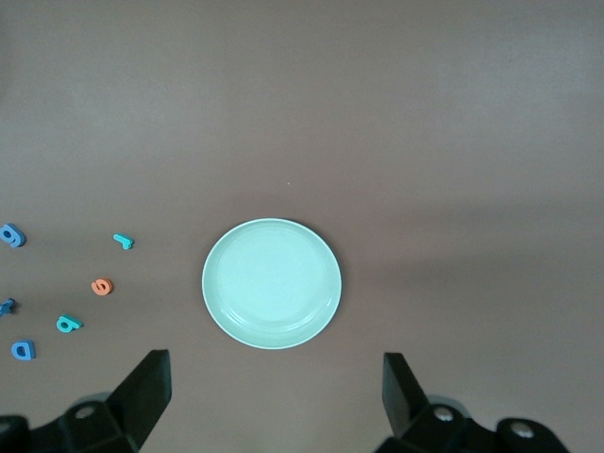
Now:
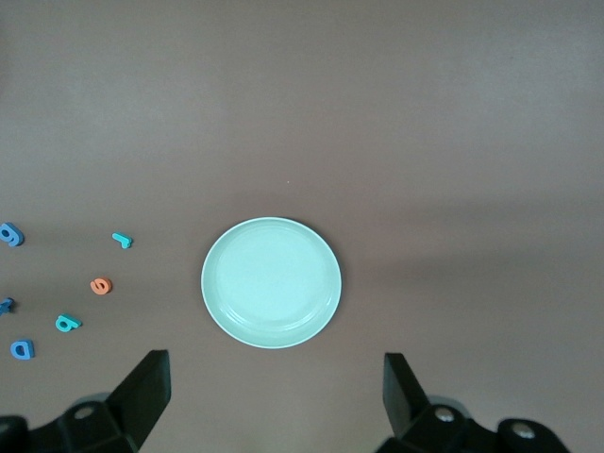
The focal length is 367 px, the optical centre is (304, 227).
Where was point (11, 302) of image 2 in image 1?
[12, 303]
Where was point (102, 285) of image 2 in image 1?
[103, 286]
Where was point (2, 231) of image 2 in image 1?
[4, 232]
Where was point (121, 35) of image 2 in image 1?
[123, 37]
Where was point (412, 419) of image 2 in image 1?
on the gripper
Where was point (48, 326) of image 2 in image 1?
[49, 326]
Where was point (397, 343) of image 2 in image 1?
[397, 343]
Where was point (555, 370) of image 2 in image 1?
[554, 370]
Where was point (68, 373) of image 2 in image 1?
[69, 373]
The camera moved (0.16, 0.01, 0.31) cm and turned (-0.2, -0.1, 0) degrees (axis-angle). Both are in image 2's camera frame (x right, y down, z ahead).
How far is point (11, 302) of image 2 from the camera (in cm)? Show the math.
In image 1: (12, 303)
Lens distortion: small
Without the rotation = (12, 303) rotated by (0.2, 0.1, 0) degrees = (13, 302)
Parallax in x = 13 - 11 = 2 px, too small to triangulate
Depth ≈ 55.4 cm
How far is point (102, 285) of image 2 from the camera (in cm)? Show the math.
In image 1: (103, 286)
Lens distortion: small
Without the rotation = (103, 286) rotated by (0.2, 0.1, 0) degrees = (104, 285)
Parallax in x = 104 - 102 = 2 px, too small to triangulate
Depth ≈ 54.2 cm
